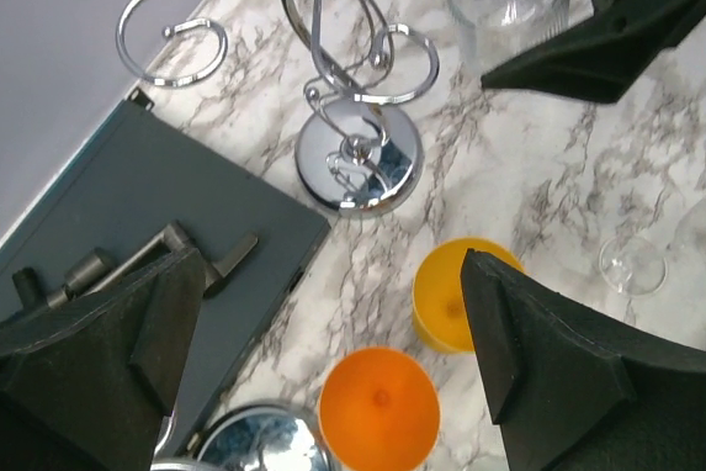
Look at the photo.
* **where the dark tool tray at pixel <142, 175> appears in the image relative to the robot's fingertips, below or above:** above
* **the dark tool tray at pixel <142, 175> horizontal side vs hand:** left
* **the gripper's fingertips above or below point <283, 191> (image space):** below
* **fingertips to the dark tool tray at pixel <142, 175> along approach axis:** 27.9 cm
